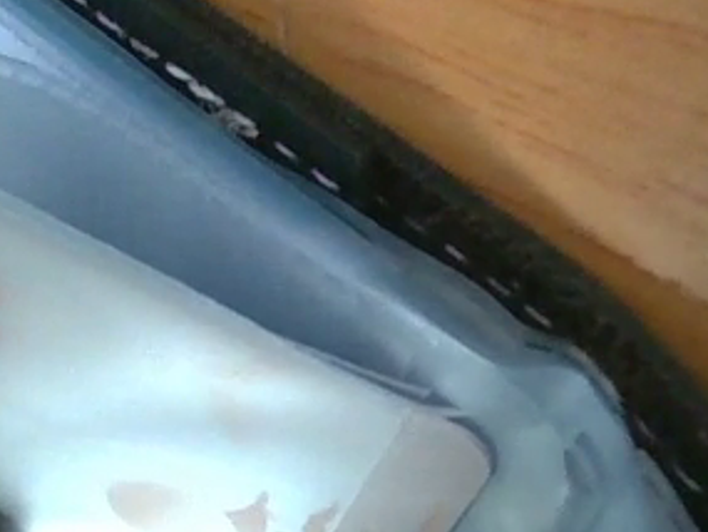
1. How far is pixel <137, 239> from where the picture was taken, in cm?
The depth is 6.3 centimetres.
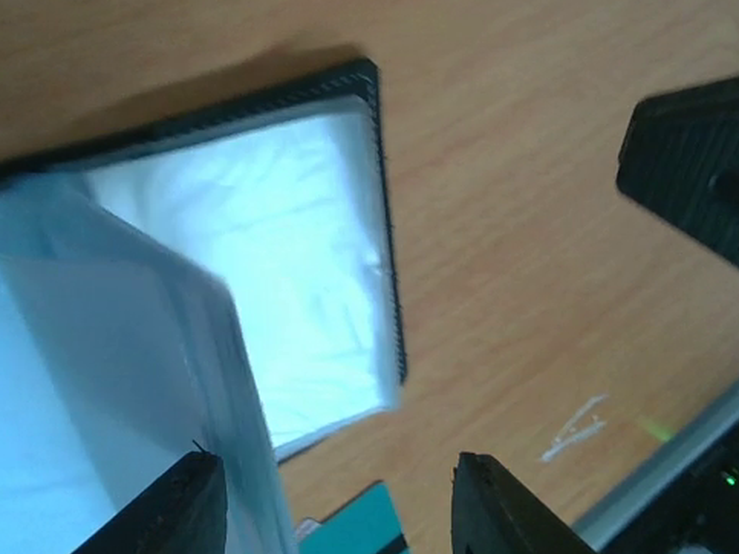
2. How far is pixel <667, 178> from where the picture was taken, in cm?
The depth is 10.4 centimetres.
